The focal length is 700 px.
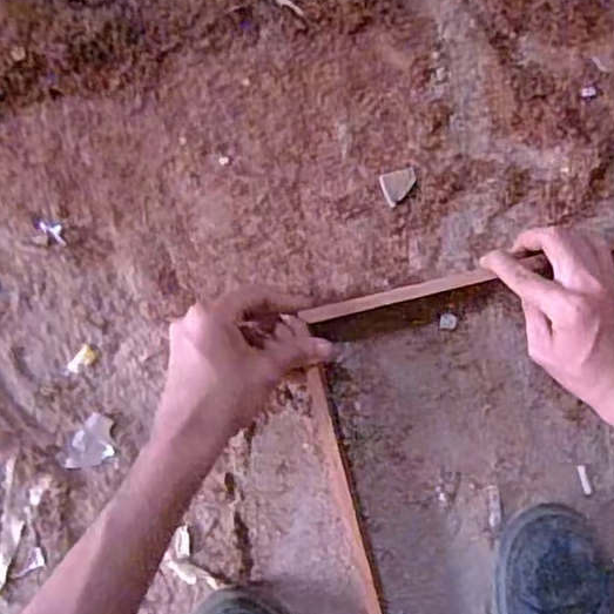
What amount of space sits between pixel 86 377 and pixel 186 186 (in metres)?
0.165

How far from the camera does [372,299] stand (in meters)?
0.557

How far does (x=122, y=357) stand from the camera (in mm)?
574

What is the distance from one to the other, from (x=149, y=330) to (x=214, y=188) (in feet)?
0.391

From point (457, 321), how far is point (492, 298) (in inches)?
1.31

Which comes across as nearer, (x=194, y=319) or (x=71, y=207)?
(x=194, y=319)

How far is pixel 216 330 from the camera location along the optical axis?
0.476 metres

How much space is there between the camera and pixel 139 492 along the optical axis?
409 millimetres

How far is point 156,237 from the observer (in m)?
0.573

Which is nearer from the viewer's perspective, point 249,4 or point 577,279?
point 577,279

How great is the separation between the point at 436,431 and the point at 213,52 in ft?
1.083

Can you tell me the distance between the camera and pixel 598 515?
0.539 meters

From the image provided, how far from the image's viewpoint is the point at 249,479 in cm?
56.2

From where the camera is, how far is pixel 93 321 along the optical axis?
0.576 m

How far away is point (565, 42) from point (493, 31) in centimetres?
5.6

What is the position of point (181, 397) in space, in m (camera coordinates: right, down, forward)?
(-0.076, 0.058, 0.455)

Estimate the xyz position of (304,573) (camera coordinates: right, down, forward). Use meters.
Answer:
(-0.002, 0.215, 0.552)

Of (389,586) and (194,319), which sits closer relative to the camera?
(194,319)

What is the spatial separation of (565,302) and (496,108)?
0.175 metres

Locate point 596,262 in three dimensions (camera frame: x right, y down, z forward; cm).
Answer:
(21.0, -3.3, 49.0)

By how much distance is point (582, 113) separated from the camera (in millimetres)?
545
